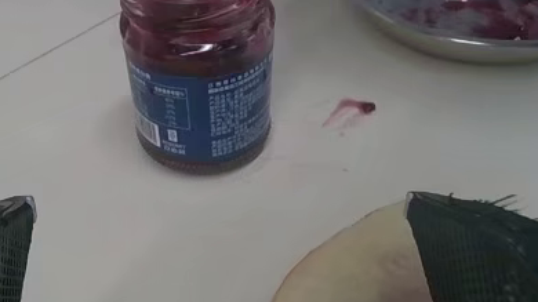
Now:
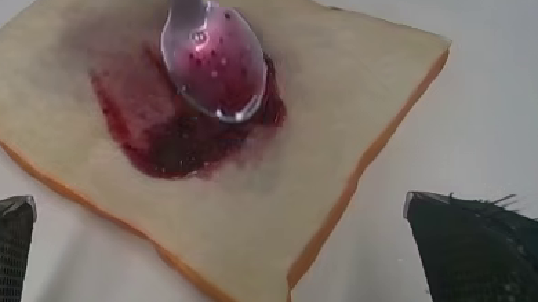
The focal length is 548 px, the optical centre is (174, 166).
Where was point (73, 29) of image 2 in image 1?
[394, 289]
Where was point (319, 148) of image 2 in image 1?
out of view
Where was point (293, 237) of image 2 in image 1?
out of view
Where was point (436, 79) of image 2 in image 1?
out of view
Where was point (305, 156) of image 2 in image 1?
out of view
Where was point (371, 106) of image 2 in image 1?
out of view
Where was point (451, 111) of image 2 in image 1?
out of view
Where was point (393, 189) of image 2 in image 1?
out of view
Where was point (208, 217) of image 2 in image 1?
out of view
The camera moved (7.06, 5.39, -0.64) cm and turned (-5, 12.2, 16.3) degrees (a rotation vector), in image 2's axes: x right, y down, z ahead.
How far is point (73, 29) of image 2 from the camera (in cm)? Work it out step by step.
Match in image 1: (394, 289)
Lens distortion: small
Corrected for the turn = (394, 289) rotated by (5, -12.2, -16.3) degrees = (284, 188)
Parallax in x = 284 - 73 = 211 px
Pixels from centre = 284 - 174 = 110 px
Depth = (focal length * move right - pixels from centre * move ahead) / parallax = (548 * 7.06 - 110 * (-0.64)) / 211 = (3868.88 - (-70.4)) / 211 = 3939.28 / 211 = 18.7 cm
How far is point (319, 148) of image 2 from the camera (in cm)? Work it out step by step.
Match in image 1: out of view, so can't triangulate
Depth ≈ 14.9 cm
